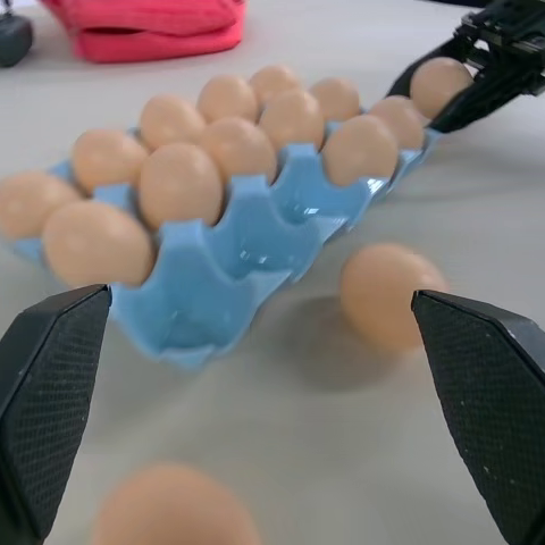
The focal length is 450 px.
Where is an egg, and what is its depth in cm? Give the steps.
Pixel: (97, 243)
Endpoints: (42, 244), (151, 242)
Span in the image = √((151 − 42)² + (244 − 242)²) = 109 px
Physical span ≈ 4.0 cm
Distance = focal length × physical span / span in the image = 450 × 4.0 / 109 = 16.5 cm
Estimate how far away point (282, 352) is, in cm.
17.5
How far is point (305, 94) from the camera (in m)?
0.255
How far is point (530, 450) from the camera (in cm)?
6.4
